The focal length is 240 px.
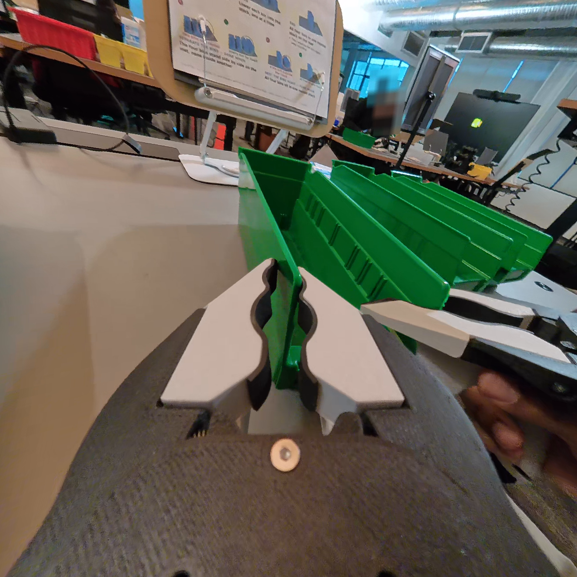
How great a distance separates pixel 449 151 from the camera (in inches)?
147.46

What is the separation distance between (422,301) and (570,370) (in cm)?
7.1

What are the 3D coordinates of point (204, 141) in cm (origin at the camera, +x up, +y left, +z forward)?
(29.9, 17.1, 49.8)

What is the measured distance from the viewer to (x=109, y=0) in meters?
1.964

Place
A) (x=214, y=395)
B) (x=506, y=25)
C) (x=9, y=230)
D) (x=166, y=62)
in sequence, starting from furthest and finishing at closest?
1. (x=506, y=25)
2. (x=166, y=62)
3. (x=9, y=230)
4. (x=214, y=395)

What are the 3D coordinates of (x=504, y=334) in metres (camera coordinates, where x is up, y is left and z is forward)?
(-0.025, -0.118, 0.133)

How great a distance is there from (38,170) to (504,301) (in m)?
0.558

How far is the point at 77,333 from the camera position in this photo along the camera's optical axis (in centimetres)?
17.7

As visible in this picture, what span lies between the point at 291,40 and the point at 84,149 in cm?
41.2

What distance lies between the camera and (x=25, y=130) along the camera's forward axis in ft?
1.282

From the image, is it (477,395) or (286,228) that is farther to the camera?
(286,228)

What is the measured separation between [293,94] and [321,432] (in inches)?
20.87

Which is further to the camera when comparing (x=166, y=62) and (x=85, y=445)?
(x=166, y=62)

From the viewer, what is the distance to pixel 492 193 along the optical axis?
3.250 m

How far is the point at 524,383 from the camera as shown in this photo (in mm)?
131

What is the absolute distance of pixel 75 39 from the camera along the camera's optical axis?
114.7cm

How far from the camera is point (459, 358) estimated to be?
5.81 inches

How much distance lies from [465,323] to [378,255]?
3.22 inches

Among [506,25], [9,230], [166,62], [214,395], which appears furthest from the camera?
[506,25]

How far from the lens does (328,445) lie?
52 mm

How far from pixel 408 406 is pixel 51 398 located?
189 millimetres

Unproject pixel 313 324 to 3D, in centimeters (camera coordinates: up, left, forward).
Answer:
(-1.3, -0.9, 9.0)

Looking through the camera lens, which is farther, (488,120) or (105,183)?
(488,120)
